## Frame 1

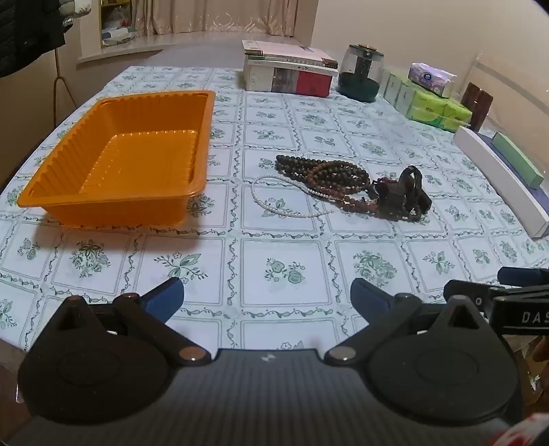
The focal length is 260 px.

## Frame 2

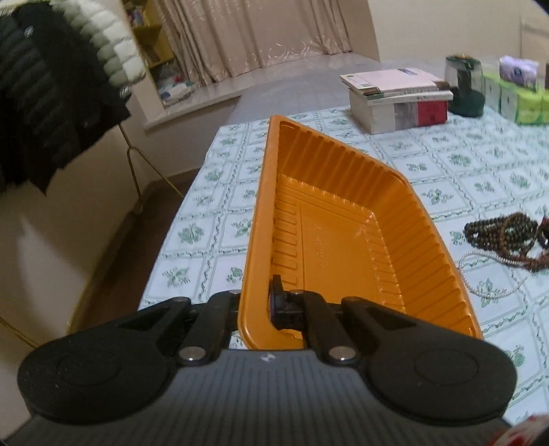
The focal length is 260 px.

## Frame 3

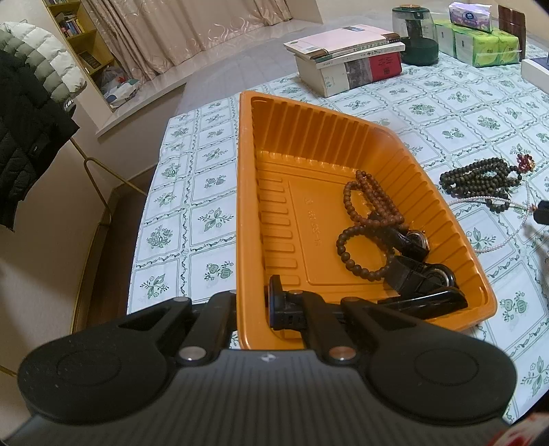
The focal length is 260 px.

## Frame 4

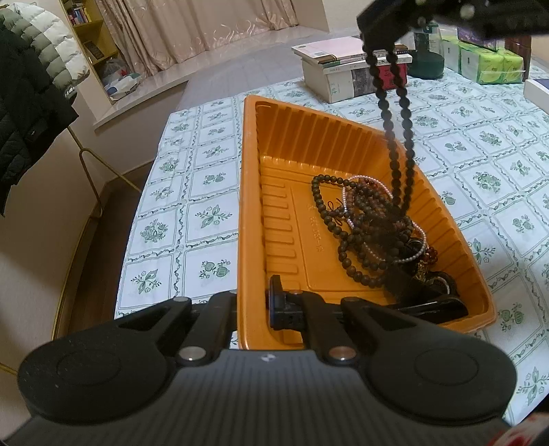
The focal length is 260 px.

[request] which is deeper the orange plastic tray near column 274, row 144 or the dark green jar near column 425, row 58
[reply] The dark green jar
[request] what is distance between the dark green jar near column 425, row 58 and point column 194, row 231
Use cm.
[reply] Roughly 64.6 cm
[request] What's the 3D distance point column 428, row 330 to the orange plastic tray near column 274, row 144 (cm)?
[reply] Roughly 24.8 cm
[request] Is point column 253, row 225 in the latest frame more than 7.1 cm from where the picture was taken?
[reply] Yes
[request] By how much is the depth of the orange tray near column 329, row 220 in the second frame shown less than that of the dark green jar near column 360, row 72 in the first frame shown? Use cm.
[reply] 30.0 cm
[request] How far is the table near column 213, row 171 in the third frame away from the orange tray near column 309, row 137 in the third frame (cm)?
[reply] Roughly 19.8 cm
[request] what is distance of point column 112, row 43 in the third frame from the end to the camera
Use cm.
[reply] Roughly 64.0 cm
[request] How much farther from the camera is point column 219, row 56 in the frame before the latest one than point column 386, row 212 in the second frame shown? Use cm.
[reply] 89.6 cm
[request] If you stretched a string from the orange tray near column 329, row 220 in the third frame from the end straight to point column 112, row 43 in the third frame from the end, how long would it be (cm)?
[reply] Roughly 97.2 cm
